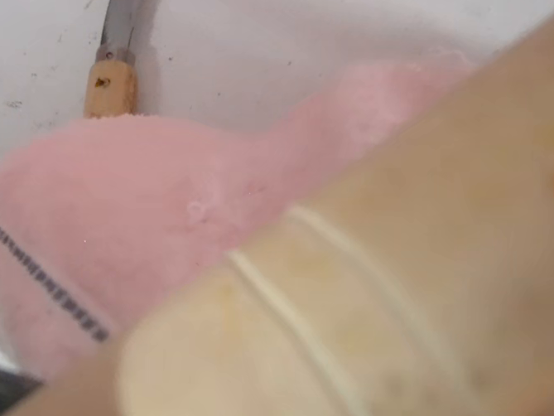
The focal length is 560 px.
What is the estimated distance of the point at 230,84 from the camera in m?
0.233

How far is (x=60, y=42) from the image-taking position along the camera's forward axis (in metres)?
0.248

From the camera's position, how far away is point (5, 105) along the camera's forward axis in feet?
0.792

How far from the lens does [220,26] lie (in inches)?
9.53

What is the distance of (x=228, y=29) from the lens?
0.791 ft

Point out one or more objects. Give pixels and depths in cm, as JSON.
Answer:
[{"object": "pale wooden handle", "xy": [112, 89], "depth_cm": 21.7}]
